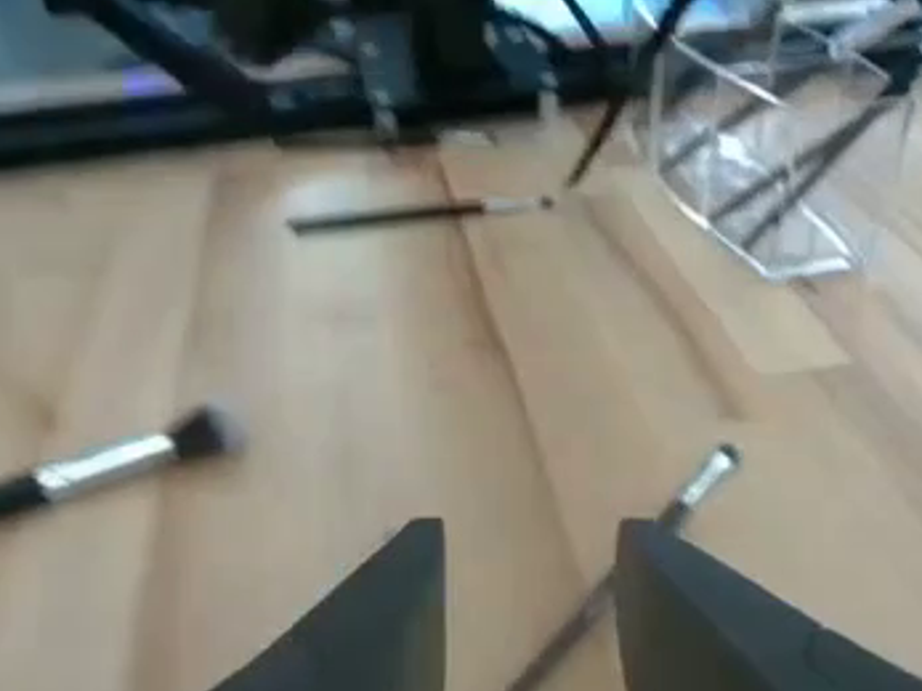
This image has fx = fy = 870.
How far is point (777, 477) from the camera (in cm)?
29.6
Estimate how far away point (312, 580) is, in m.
0.273
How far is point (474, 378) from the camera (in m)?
0.350
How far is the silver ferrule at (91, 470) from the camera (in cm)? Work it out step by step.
True size ~ 4.7 cm
Endpoints: (40, 486), (172, 446)
Size in the image = sqrt((172 - 40)**2 + (486 - 446)**2) = 138 px
Depth = focal length * true size / size in the image = 870 * 4.7 / 138 = 29.6 cm
